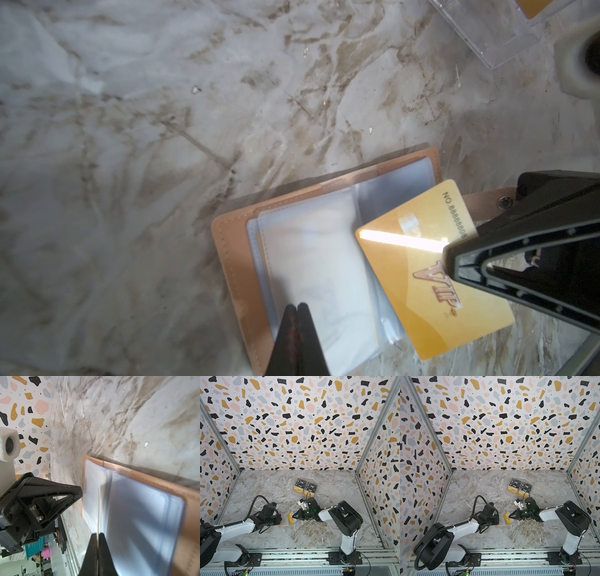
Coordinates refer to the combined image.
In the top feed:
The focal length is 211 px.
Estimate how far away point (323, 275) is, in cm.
11.2
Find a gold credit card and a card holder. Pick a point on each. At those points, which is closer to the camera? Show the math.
Gold credit card: pixel (422, 302), depth ~ 11.9 cm
Card holder: pixel (238, 260), depth ~ 9.7 cm
Compare the depths: 9.7 < 11.9
Closer to the camera: card holder
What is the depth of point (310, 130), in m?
0.118
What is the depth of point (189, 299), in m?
0.092
